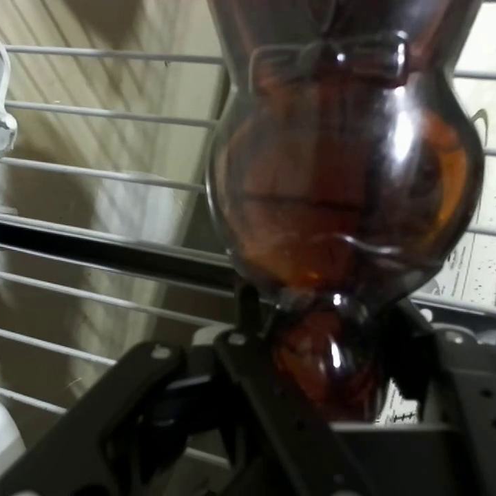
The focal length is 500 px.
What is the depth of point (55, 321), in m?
0.47
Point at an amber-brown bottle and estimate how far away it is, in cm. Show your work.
Location: (347, 167)
Endpoints: (211, 205), (474, 205)
Span in the image = 474 − 211 = 263 px
Real span ≈ 7.2 cm
Distance = focal length × real span / span in the image = 500 × 7.2 / 263 = 13.7 cm
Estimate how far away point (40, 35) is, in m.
0.39
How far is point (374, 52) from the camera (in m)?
0.13
